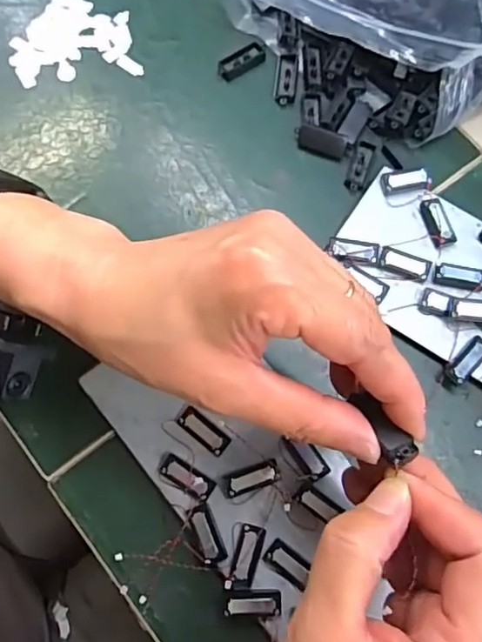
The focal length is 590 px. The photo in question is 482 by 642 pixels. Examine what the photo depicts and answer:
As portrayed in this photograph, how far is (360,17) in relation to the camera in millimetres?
340

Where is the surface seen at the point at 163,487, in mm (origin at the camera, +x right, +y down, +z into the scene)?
(-38, 82, 283)

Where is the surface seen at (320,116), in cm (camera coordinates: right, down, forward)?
(4.7, -11.9, 35.3)

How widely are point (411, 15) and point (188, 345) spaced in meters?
0.244

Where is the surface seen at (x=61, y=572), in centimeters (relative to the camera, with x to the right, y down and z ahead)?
(-13.8, 19.5, 44.4)

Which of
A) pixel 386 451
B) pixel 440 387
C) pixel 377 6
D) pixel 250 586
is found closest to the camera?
pixel 386 451

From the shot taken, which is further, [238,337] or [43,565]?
[43,565]

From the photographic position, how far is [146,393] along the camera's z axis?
0.297m

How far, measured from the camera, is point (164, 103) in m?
0.360

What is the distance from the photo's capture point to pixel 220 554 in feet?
0.884

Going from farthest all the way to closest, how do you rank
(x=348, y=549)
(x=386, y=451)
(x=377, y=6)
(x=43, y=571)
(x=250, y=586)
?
(x=43, y=571)
(x=377, y=6)
(x=250, y=586)
(x=386, y=451)
(x=348, y=549)

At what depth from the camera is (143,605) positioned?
27.1 centimetres

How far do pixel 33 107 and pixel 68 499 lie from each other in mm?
229

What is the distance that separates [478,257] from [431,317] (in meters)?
0.045

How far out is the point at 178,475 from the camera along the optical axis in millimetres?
281

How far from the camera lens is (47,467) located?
0.293 metres

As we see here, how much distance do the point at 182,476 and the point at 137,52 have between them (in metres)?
0.253

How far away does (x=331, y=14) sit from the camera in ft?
1.118

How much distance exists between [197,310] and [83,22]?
0.867 feet

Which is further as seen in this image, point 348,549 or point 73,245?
point 73,245

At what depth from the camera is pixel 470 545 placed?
177 millimetres

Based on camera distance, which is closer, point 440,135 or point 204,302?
point 204,302

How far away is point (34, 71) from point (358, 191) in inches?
8.10
